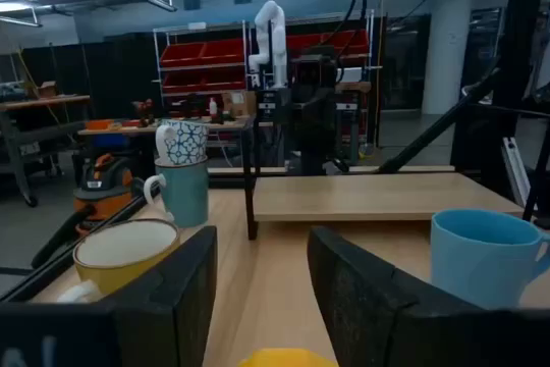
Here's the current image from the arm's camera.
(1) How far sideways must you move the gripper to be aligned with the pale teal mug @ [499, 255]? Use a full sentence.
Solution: Taken left-right from the claw, the pale teal mug @ [499, 255] is located 8.9 inches to the right.
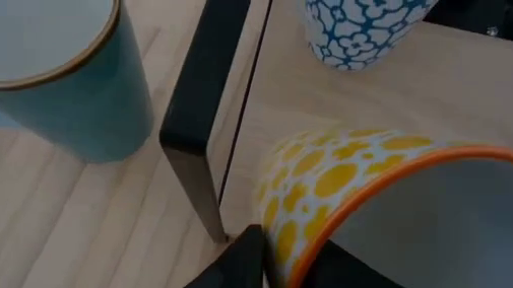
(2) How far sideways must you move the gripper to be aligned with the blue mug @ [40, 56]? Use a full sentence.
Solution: Taken left-right from the claw, the blue mug @ [40, 56] is located 4.2 inches to the left.
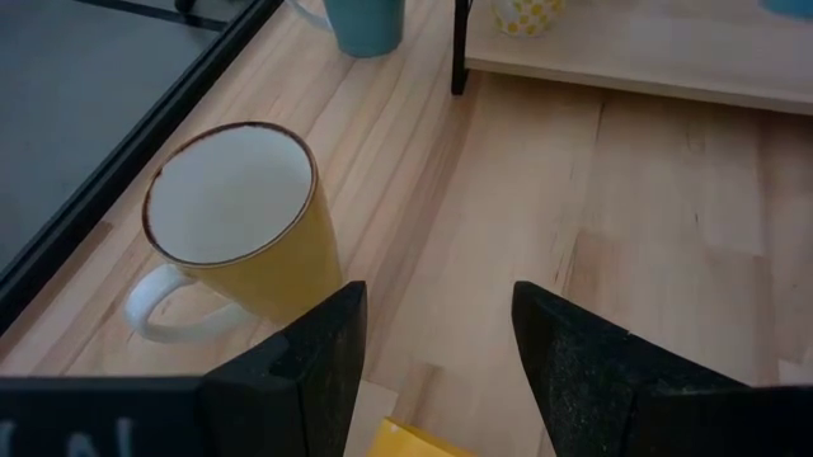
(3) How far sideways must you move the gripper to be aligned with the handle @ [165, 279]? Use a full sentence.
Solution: Taken left-right from the claw, the handle @ [165, 279] is located 5.4 inches to the left.
